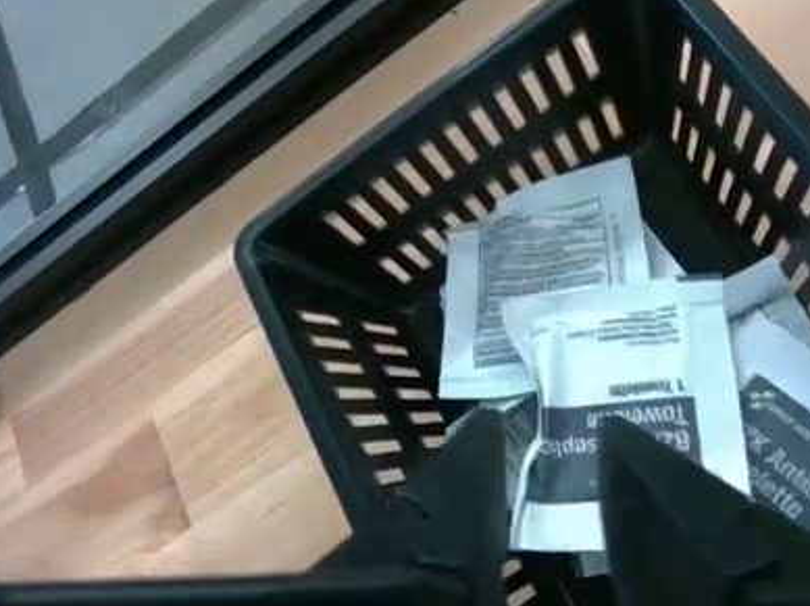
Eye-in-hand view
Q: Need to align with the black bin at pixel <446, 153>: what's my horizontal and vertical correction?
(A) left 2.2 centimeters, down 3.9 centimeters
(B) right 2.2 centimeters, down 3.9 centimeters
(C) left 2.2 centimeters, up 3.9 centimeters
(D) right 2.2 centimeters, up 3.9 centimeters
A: (C) left 2.2 centimeters, up 3.9 centimeters
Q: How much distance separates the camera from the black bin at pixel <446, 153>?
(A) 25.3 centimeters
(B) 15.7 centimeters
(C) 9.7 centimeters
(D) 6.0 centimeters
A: (B) 15.7 centimeters
